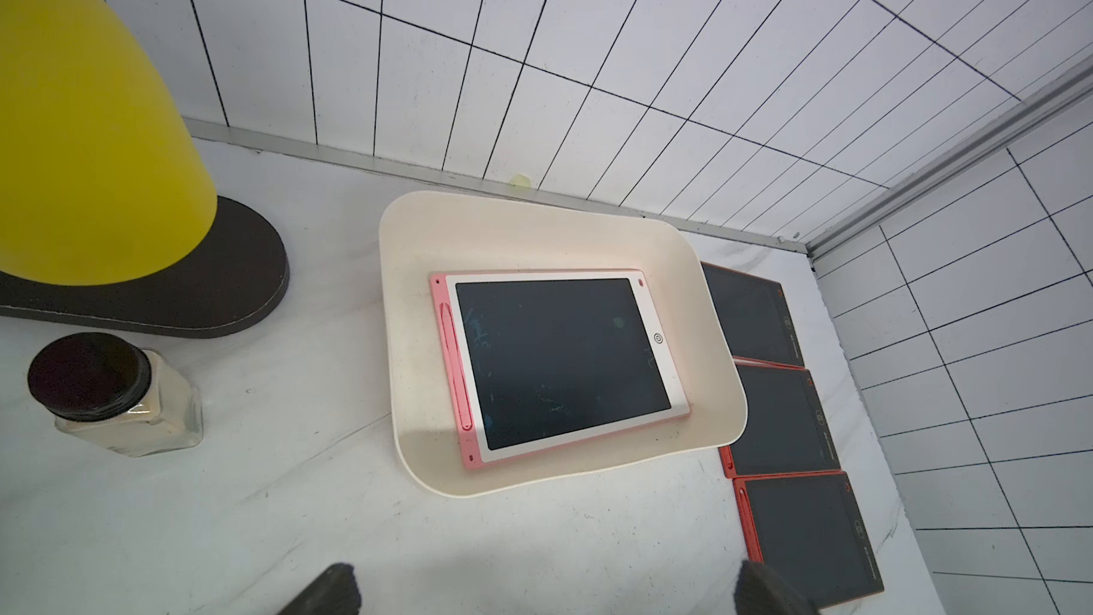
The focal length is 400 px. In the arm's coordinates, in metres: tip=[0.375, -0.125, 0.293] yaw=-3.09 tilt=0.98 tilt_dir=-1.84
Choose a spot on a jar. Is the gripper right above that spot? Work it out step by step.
Jar: pixel (110, 396)
Spot straight below the gripper: (392, 563)
Error right in the picture ≈ -0.163 m
Error up in the picture ≈ 0.077 m
Picture right, in the arm's axes = (cos(yaw), sin(yaw)) = (cos(-3.09), sin(-3.09)) = (-0.999, -0.052)
Picture up, in the arm's axes = (-sin(yaw), cos(yaw)) = (0.052, -0.999)
Move = error right × picture right + error up × picture up = -0.163 × (-0.999, -0.052) + 0.077 × (0.052, -0.999) = (0.167, -0.068) m
New position = tip + move = (0.375, -0.125) + (0.167, -0.068) = (0.542, -0.193) m
Distance to move = √(0.167² + (-0.068)²) = 0.180 m
Lined up (within 0.02 m)? 0.180 ≥ 0.02, so no
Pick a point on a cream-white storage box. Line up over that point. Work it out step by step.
Cream-white storage box: pixel (540, 222)
Spot straight below the gripper: (392, 563)
Error right in the picture ≈ 0.103 m
Error up in the picture ≈ 0.307 m
Picture right, in the arm's axes = (cos(yaw), sin(yaw)) = (cos(-3.09), sin(-3.09)) = (-0.999, -0.052)
Picture up, in the arm's axes = (-sin(yaw), cos(yaw)) = (0.052, -0.999)
Move = error right × picture right + error up × picture up = 0.103 × (-0.999, -0.052) + 0.307 × (0.052, -0.999) = (-0.087, -0.312) m
New position = tip + move = (0.375, -0.125) + (-0.087, -0.312) = (0.288, -0.437) m
Distance to move = √((-0.087)² + (-0.312)²) = 0.324 m
Lined up already (within 0.02 m)? 0.324 ≥ 0.02, so no
